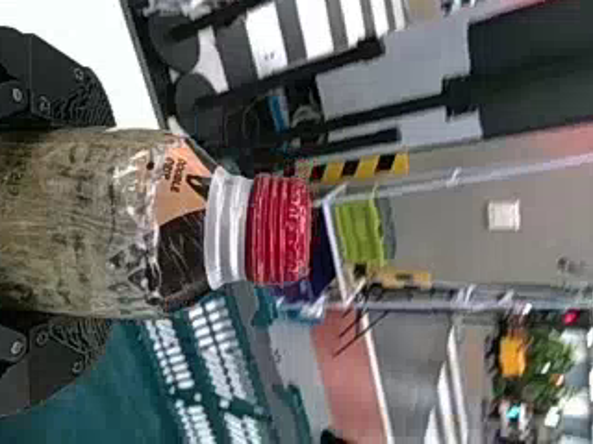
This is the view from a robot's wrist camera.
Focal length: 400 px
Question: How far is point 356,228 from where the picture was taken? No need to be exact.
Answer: 2.0 m.

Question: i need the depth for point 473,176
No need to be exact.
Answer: 1.7 m.

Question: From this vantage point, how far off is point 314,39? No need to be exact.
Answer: 3.2 m.

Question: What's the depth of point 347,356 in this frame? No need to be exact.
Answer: 3.1 m.

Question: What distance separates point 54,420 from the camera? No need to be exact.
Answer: 0.4 m.

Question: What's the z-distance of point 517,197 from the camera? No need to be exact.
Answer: 1.9 m.

